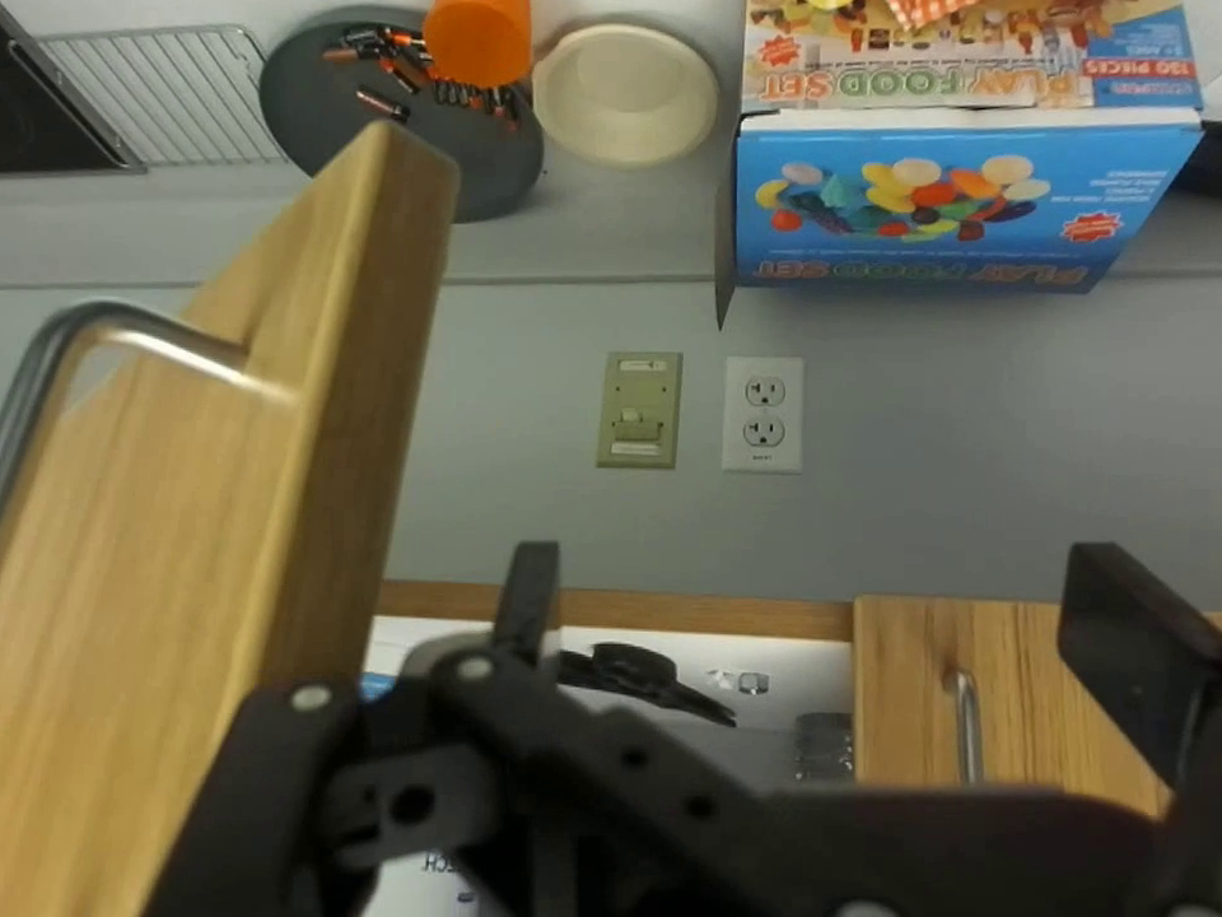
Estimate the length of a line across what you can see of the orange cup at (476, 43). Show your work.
Real size ≈ 7.7 cm
Opposite edges: (427, 43), (530, 43)
Size in pixels = 530 − 427 = 103 px
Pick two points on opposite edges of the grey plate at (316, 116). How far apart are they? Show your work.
Real size ≈ 25.0 cm
Opposite edges: (266, 62), (543, 150)
Size in pixels = √((543 − 266)² + (150 − 62)²) = 291 px
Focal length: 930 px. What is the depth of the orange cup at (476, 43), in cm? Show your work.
Depth = focal length × real size / size in pixels = 930 × 7.7 / 103 = 69.5 cm
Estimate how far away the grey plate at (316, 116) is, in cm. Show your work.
Depth = focal length × real size / size in pixels = 930 × 25.0 / 291 = 79.9 cm
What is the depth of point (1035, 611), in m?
0.384
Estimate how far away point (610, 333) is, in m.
0.907
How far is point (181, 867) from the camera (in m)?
0.084
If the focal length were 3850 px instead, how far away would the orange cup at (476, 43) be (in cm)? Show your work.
Depth = focal length × real size / size in pixels = 3850 × 7.7 / 103 = 287.8 cm
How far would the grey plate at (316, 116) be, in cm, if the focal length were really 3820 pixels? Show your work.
Depth = focal length × real size / size in pixels = 3820 × 25.0 / 291 = 328.2 cm
